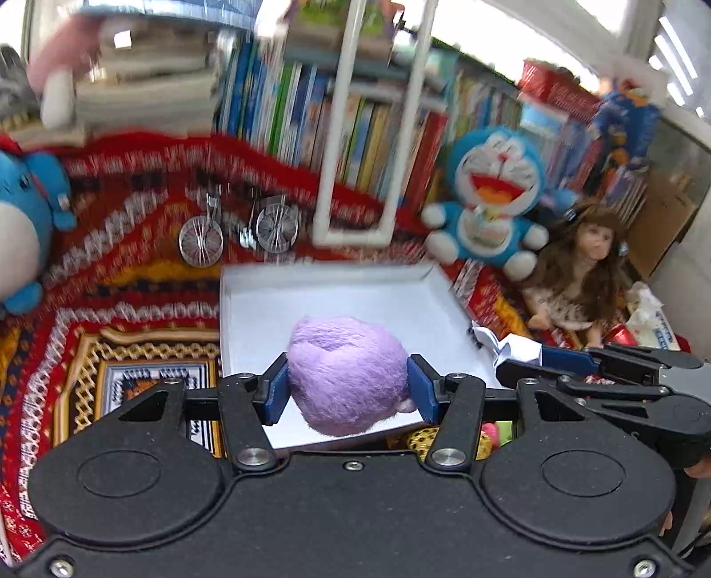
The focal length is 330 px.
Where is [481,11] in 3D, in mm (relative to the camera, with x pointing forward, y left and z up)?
(509, -280, 592)

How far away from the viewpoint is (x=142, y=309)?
33.3 centimetres

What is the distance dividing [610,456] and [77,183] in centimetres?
51.1

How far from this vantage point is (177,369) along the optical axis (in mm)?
293

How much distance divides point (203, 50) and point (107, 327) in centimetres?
34.9

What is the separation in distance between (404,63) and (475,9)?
1.115ft

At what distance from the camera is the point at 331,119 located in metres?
0.411

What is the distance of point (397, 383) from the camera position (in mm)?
134

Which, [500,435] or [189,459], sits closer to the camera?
[189,459]

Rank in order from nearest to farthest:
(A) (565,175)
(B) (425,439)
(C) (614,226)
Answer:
(B) (425,439) < (C) (614,226) < (A) (565,175)

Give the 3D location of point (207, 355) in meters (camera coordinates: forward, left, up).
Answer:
(0.316, 0.152, -0.079)

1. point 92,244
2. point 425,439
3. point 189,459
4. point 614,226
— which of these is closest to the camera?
point 189,459

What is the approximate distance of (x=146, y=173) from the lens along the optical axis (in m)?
0.340

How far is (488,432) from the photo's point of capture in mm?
283

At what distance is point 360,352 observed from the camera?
138mm

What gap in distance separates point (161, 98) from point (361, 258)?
0.363m

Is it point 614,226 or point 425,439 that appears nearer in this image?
point 425,439

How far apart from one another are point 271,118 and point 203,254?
0.206 meters

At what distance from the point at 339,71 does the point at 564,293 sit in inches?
19.20

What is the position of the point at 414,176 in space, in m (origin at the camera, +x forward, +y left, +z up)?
(0.547, -0.105, 0.179)

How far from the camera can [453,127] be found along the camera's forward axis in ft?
1.747

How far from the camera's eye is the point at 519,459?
54 millimetres

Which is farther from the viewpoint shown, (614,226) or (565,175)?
(565,175)
